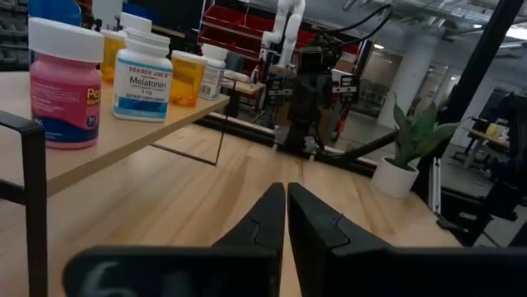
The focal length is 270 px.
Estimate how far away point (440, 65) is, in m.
4.66
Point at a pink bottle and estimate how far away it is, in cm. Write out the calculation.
Location: (68, 45)
Edges: (66, 24), (66, 148)
Size in the image = 148 − 24 = 124 px
Physical size ≈ 7.8 cm
Distance from the camera = focal length × physical size / size in the image = 270 × 7.8 / 124 = 17.0 cm
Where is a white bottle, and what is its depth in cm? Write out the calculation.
Location: (143, 65)
Edges: (138, 119), (147, 33)
Size in the image = √((147 − 138)² + (119 − 33)²) = 86 px
Physical size ≈ 7.9 cm
Distance from the camera = focal length × physical size / size in the image = 270 × 7.9 / 86 = 24.8 cm
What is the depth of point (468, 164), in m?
4.66
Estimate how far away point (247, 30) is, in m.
4.79
